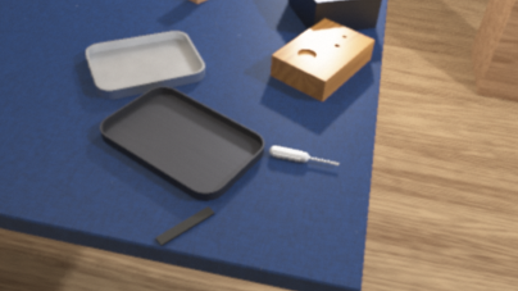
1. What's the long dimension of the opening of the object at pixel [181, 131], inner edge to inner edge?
7.8 inches.
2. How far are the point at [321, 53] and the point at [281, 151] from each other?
8.3 inches.
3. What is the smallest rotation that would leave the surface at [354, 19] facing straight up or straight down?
90°.
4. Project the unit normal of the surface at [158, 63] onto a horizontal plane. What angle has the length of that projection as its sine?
0°.
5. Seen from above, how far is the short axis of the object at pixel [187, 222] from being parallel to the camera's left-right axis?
48°.
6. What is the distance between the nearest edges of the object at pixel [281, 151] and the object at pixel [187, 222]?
4.6 inches.
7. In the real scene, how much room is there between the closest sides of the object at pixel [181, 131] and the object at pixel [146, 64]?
0.5 inches.
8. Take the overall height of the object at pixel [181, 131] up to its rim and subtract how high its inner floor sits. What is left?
0.5 inches.
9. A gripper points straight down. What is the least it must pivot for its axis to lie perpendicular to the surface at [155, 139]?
0°.
